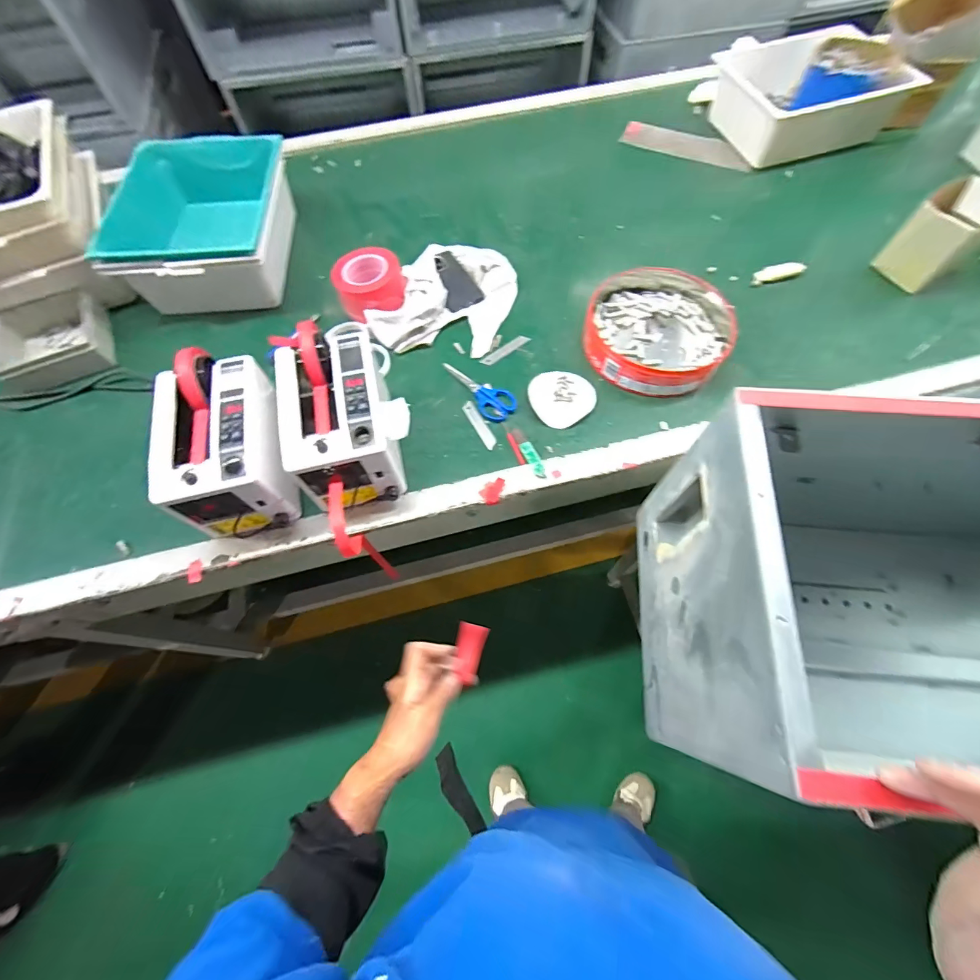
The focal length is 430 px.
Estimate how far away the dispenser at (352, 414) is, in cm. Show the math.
Opposite edges: (350, 321), (349, 508)
Physical size parallel to the image plane: about 28.3 cm
Size in the image = sqrt((350 - 349)^2 + (508 - 321)^2) = 187 px
Distance = focal length * physical size / size in the image = 430 * 28.3 / 187 = 65.1 cm
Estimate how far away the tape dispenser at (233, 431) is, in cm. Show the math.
Opposite edges: (227, 357), (226, 538)
Physical size parallel to the image plane: about 26.7 cm
Size in the image = sqrt((227 - 226)^2 + (538 - 357)^2) = 181 px
Distance = focal length * physical size / size in the image = 430 * 26.7 / 181 = 63.4 cm
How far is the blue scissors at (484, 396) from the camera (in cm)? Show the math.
Opposite edges: (443, 365), (516, 399)
Physical size parallel to the image plane: about 14.3 cm
Size in the image = sqrt((516 - 443)^2 + (399 - 365)^2) = 81 px
Distance = focal length * physical size / size in the image = 430 * 14.3 / 81 = 75.9 cm
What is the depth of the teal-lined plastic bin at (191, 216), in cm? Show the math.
Opposite edges: (92, 238), (293, 238)
Physical size parallel to the image plane: about 40.5 cm
Size in the image = 293 - 92 = 201 px
Distance = focal length * physical size / size in the image = 430 * 40.5 / 201 = 86.6 cm
